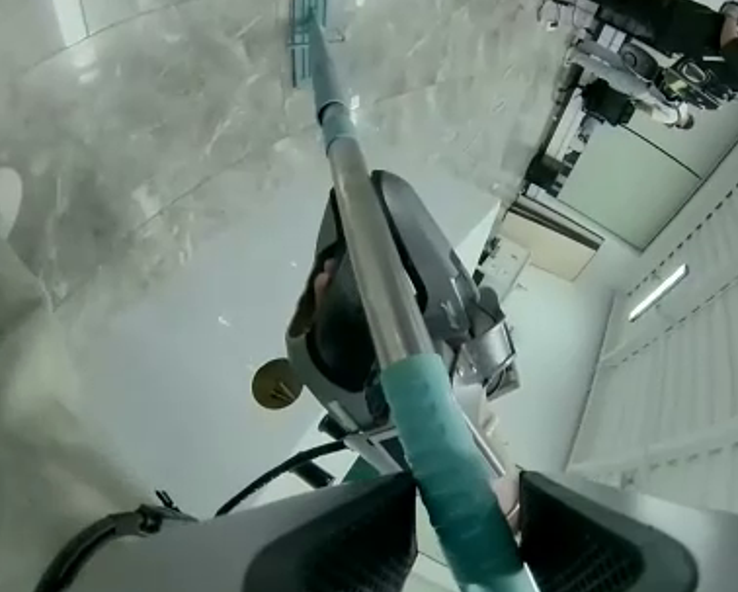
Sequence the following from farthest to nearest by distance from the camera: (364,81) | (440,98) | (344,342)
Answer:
1. (440,98)
2. (364,81)
3. (344,342)

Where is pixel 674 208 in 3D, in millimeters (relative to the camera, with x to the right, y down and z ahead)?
(4564, -1636, 2953)

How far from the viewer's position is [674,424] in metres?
1.536

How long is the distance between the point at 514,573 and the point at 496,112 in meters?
2.545

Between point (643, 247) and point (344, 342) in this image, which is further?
point (643, 247)

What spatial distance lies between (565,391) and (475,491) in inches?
172.67

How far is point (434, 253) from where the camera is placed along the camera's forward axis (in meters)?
0.174

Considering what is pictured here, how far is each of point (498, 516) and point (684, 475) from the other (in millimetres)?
2866

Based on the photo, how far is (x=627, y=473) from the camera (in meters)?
1.773

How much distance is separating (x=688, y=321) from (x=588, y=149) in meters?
2.958

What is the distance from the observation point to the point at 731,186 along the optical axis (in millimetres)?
1970

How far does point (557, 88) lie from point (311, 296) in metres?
4.455

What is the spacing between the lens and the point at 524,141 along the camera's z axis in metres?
3.062

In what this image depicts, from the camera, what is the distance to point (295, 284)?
28.58 inches

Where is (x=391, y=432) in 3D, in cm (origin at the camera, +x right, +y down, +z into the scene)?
(0.9, 7.3, 14.9)

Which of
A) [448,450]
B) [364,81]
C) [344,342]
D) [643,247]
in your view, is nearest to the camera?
[448,450]

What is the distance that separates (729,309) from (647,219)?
259.1 centimetres

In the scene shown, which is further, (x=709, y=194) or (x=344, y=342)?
(x=709, y=194)

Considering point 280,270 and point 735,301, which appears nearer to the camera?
point 280,270

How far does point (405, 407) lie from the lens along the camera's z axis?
3.62 inches

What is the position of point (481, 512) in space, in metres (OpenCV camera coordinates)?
(0.030, 0.067, 0.071)

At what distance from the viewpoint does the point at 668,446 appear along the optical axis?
1.371 meters

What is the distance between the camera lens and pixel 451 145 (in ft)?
5.580
